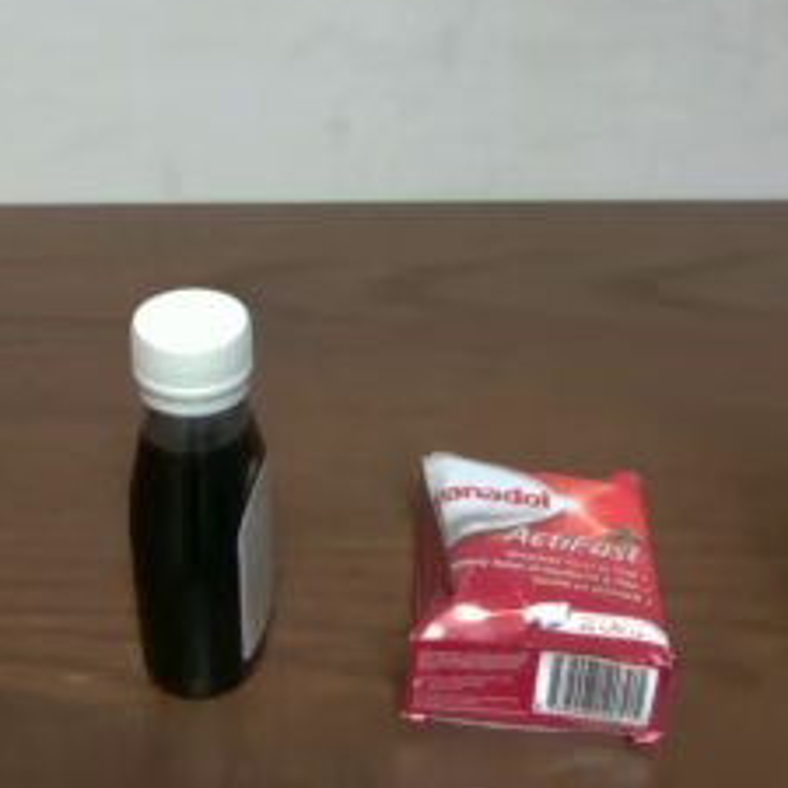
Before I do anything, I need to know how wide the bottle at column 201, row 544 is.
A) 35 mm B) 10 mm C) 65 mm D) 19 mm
A
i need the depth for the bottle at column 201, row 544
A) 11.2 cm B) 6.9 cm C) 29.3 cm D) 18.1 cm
C
